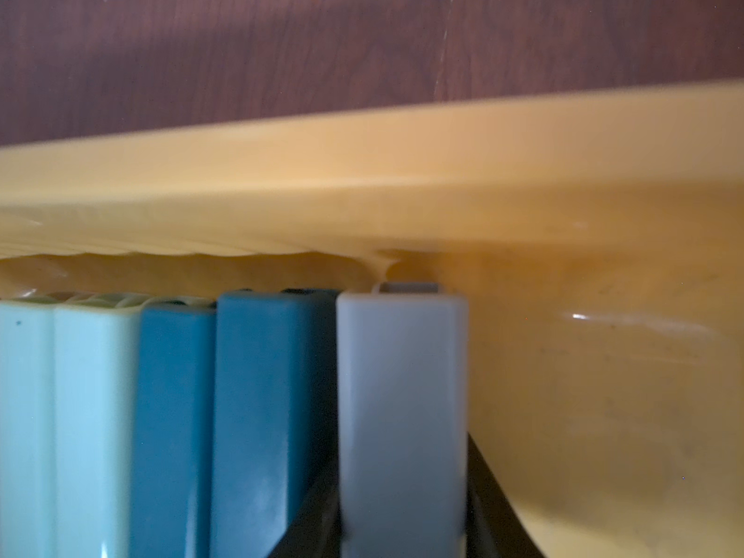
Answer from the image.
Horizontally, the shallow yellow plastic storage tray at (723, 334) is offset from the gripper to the right.
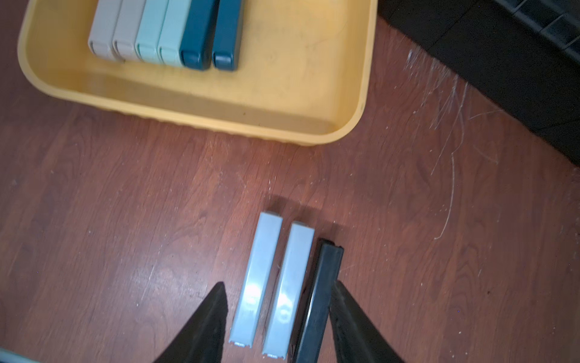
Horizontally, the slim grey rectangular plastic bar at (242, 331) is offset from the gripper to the left.
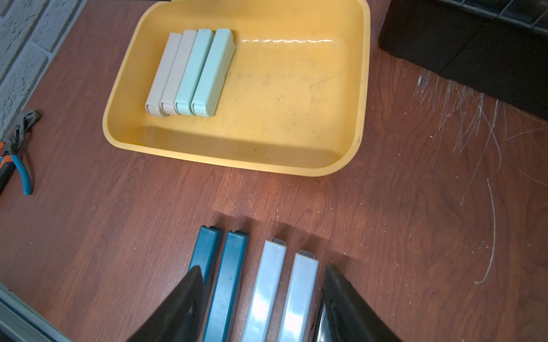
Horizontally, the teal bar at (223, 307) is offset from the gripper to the left.
